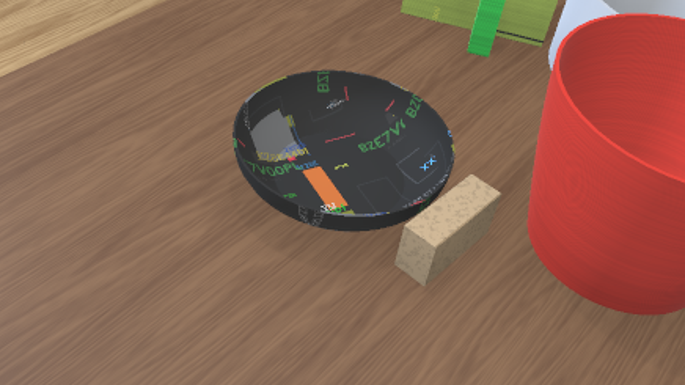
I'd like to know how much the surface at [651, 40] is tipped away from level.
about 84 deg
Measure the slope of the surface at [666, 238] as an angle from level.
about 81 deg
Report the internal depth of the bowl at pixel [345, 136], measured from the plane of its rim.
about 3 centimetres
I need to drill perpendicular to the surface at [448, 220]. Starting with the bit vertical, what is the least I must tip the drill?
about 0 deg
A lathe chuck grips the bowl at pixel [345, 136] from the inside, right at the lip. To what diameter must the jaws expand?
about 12 centimetres
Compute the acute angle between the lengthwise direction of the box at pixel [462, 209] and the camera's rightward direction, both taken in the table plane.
about 48 deg
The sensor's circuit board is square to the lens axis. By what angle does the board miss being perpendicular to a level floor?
about 43 deg
